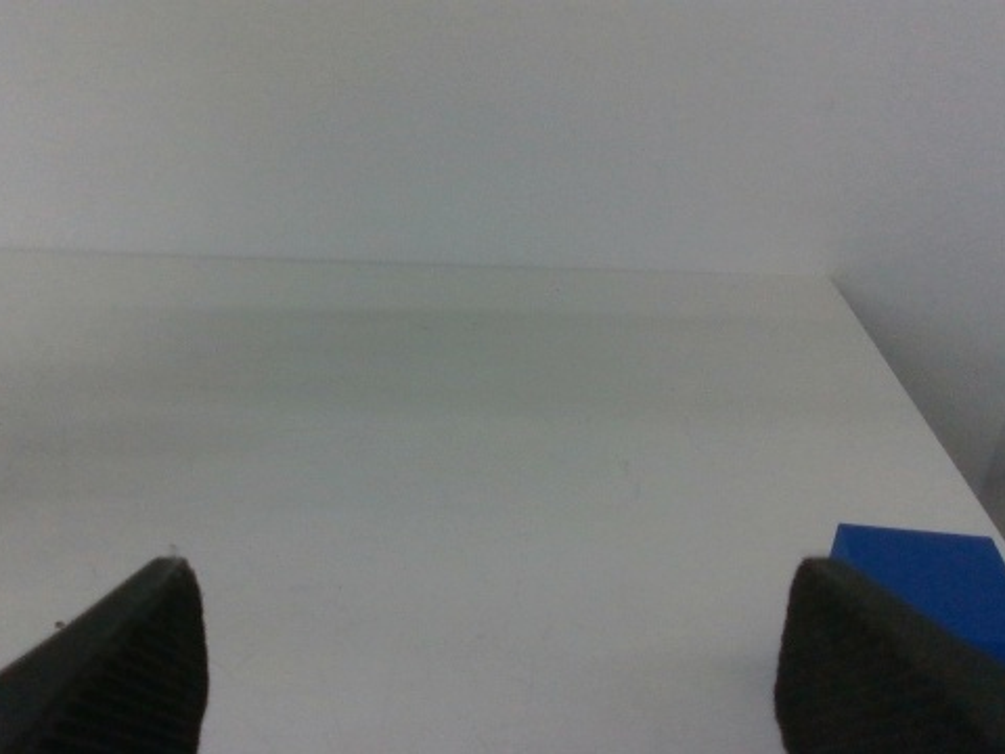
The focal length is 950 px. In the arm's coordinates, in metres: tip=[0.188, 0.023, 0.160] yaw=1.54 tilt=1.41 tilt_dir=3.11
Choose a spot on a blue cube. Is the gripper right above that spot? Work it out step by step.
Blue cube: at (936, 593)
Going straight down, the gripper lands: below the picture
Error right in the picture ≈ 0.141 m
Error up in the picture ≈ 0.127 m
Picture right, in the arm's axes = (cos(yaw), sin(yaw)) = (cos(1.54), sin(1.54)) = (0.031, 1.000)
Picture up, in the arm's axes = (-sin(yaw), cos(yaw)) = (-1.000, 0.031)
Move = error right × picture right + error up × picture up = 0.141 × (0.031, 1.000) + 0.127 × (-1.000, 0.031) = (-0.123, 0.145) m
Target = tip + move = (0.188, 0.023) + (-0.123, 0.145) = (0.065, 0.168) m
Distance to move = √((-0.123)² + 0.145²) = 0.190 m
Lined up (within 0.02 m)? 0.190 ≥ 0.02, so no
